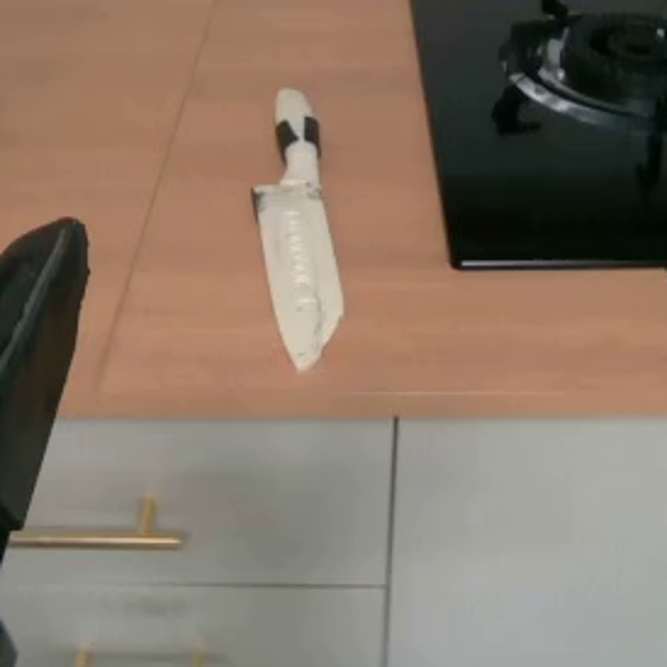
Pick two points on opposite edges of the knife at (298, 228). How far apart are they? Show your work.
True span: about 4.4 cm
Edge pixels: (258, 234), (330, 224)
Span in the image = sqrt((330 - 258)^2 + (234 - 224)^2) = 73 px
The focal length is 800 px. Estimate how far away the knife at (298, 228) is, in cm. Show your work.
Depth = focal length * true span / span in the image = 800 * 4.4 / 73 = 48.2 cm
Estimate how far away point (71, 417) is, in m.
0.402
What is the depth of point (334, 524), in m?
0.514
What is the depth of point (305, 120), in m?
0.553
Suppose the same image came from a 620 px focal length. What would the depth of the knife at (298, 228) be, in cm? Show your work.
Depth = focal length * true span / span in the image = 620 * 4.4 / 73 = 37.4 cm
